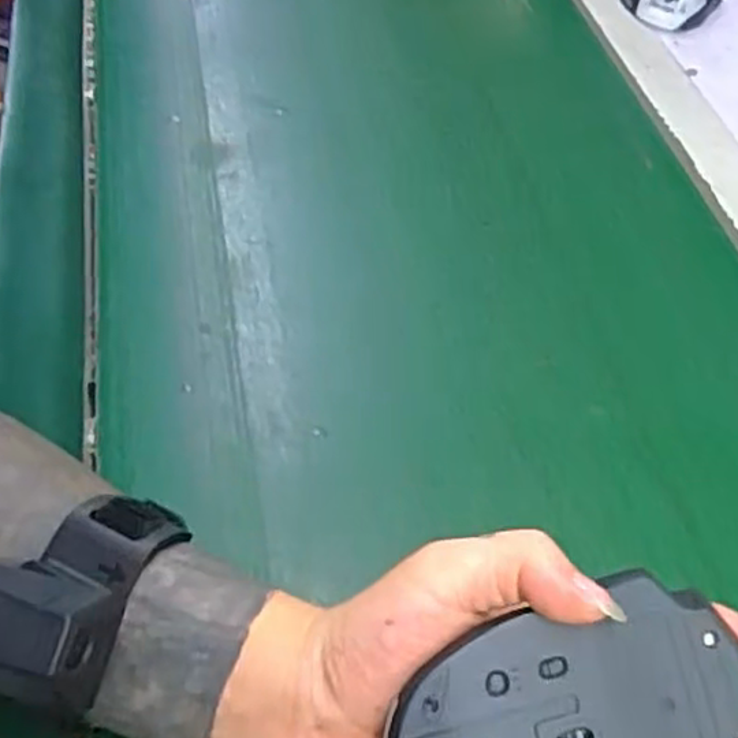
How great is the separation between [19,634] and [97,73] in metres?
0.46

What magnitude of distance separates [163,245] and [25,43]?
0.25m

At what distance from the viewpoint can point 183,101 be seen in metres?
0.58

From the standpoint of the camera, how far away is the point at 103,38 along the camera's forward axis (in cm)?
63.6

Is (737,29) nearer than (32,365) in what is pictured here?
No

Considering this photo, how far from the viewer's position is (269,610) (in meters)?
0.31

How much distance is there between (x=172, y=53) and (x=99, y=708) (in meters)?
0.46

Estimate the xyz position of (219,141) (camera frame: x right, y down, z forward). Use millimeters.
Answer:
(-98, -150, 562)

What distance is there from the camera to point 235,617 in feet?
1.01

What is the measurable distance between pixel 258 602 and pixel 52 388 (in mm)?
187

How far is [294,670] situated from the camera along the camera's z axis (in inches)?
11.60

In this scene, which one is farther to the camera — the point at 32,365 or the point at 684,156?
the point at 684,156

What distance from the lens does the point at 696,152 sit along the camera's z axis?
61.6 cm

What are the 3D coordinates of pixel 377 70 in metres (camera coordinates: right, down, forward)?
(0.007, -0.238, 0.670)

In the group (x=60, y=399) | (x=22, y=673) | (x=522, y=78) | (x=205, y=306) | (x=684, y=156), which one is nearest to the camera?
(x=22, y=673)

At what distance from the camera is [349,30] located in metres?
0.70

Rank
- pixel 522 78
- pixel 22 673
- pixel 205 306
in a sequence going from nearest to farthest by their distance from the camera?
pixel 22 673 → pixel 205 306 → pixel 522 78

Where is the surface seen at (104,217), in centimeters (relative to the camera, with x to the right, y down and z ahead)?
(-16.5, -9.5, 54.4)

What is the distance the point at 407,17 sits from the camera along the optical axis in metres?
0.72

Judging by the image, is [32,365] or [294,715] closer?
[294,715]

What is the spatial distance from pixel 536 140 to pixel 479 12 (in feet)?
0.56

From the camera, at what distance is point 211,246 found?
1.702ft

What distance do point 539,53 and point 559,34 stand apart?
0.106ft
